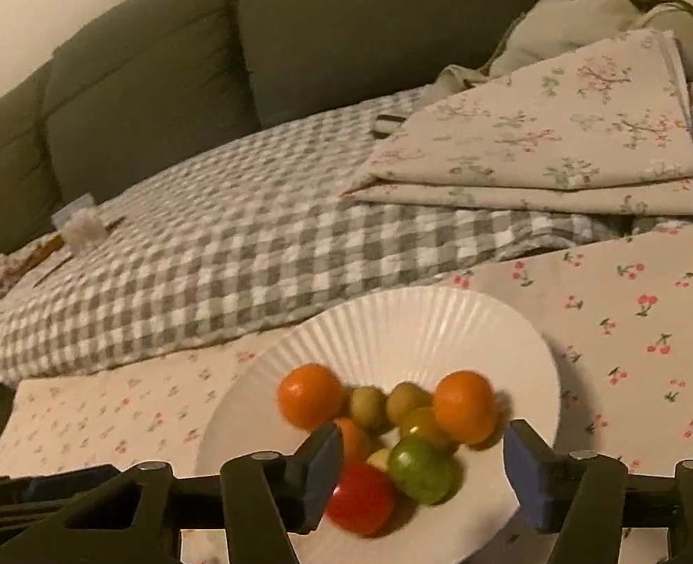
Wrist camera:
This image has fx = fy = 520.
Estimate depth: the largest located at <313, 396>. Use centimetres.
29.6 cm.

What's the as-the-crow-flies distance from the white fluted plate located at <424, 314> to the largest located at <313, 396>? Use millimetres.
89 mm.

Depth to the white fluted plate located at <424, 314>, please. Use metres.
0.329 m.

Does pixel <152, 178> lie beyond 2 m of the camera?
No.

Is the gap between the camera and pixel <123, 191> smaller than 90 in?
Yes.

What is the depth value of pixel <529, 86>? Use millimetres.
484 mm.

